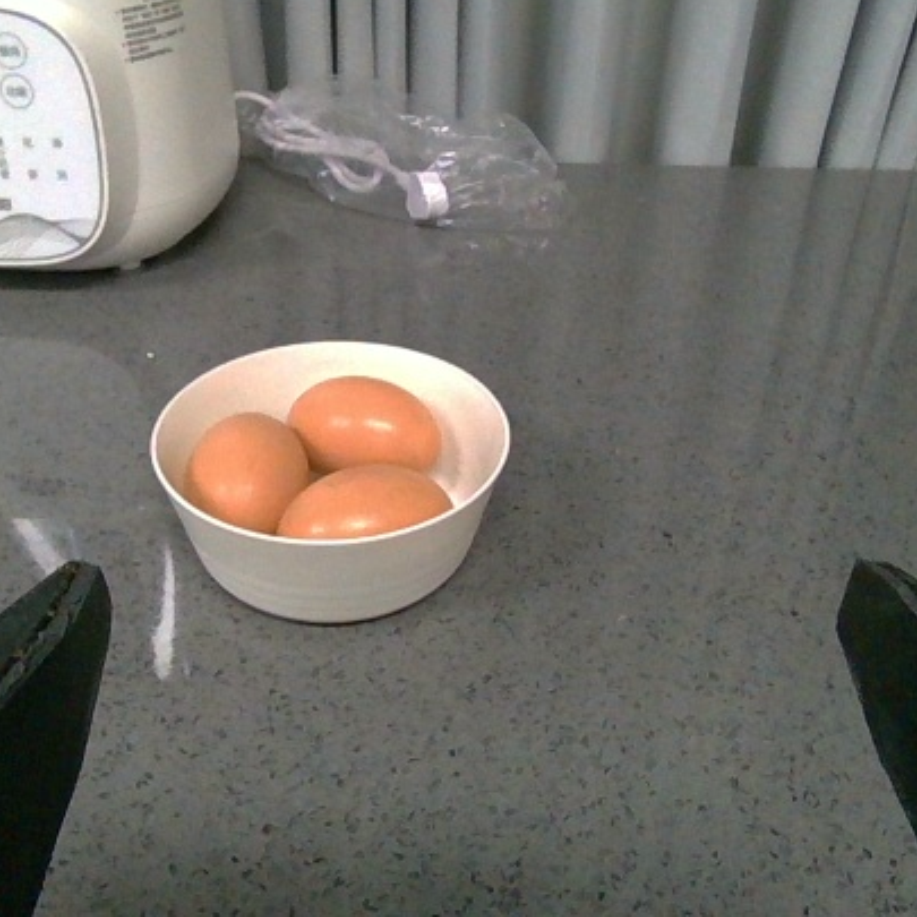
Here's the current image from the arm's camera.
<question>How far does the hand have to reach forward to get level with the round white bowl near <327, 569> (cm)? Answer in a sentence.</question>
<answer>Along where the gripper points, the separation between its tips and the round white bowl near <327, 569> is 12.3 cm.</answer>
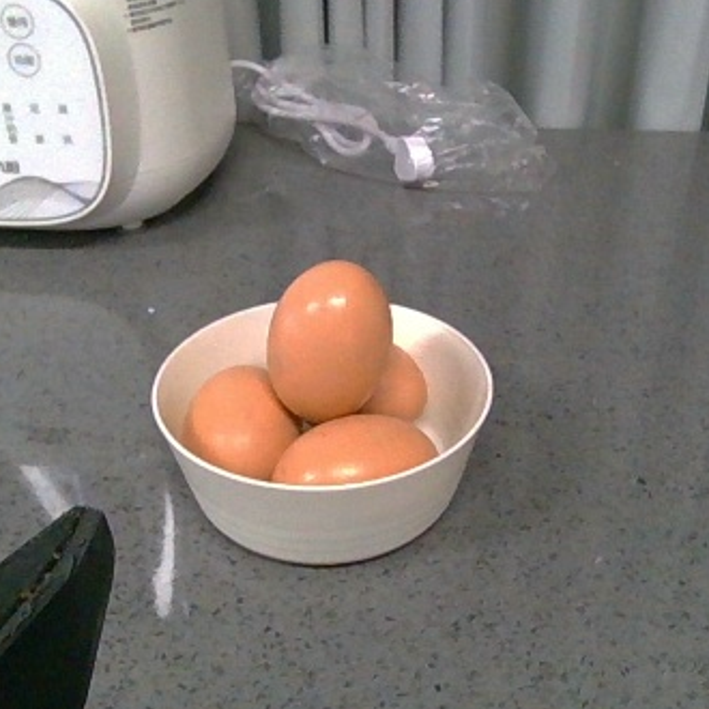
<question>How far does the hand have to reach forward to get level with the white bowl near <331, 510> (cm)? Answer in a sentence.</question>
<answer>Along where the gripper points, the separation between its tips and the white bowl near <331, 510> is 12.5 cm.</answer>
